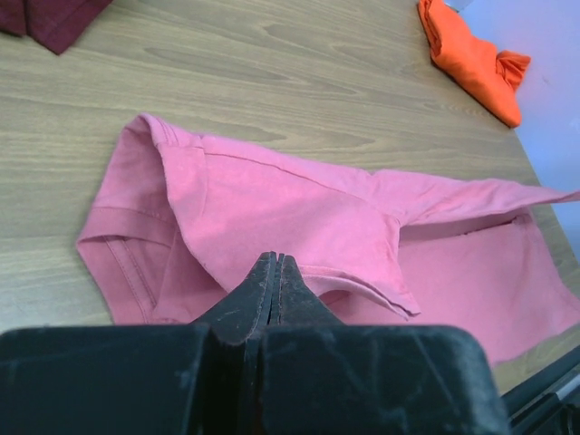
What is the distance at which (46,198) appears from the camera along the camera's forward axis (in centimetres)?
23.2

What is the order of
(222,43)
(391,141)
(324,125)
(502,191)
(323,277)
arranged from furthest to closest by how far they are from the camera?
1. (502,191)
2. (391,141)
3. (324,125)
4. (222,43)
5. (323,277)

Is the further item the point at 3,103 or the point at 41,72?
the point at 41,72

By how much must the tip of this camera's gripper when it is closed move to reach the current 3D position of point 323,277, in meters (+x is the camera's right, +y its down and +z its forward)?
(0.025, 0.017, 0.067)

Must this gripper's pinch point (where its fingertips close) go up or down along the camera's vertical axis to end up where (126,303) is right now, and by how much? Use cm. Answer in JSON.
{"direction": "down", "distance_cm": 3.7}

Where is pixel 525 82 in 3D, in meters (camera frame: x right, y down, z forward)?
(0.467, -0.280, 0.703)

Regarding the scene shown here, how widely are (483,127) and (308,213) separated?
0.501m

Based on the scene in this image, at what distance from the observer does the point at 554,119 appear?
66.4 centimetres

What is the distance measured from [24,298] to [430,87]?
23.62 inches

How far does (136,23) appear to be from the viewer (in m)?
0.323

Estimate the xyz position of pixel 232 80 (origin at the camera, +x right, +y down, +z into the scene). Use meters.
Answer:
(-0.061, -0.144, 0.357)

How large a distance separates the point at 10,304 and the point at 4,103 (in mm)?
138

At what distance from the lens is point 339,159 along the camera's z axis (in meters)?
0.396

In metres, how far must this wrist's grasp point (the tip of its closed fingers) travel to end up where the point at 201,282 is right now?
0.125

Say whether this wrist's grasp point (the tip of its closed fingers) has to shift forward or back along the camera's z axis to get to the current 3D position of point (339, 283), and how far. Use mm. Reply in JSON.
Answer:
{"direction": "forward", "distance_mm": 72}

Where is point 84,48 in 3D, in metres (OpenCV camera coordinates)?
(-0.169, -0.142, 0.286)

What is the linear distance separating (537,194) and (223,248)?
0.499 metres

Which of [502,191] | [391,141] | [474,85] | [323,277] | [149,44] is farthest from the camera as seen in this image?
[474,85]

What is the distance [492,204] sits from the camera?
47.4 cm

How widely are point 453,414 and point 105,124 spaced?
304 millimetres

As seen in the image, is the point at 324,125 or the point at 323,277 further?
the point at 324,125

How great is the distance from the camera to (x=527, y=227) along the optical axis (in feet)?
1.837

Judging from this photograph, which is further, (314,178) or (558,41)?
(558,41)

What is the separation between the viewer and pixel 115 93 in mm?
286

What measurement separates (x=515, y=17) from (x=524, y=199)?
464mm

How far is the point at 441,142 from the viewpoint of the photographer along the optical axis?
530 mm

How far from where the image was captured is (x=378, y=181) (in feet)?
1.294
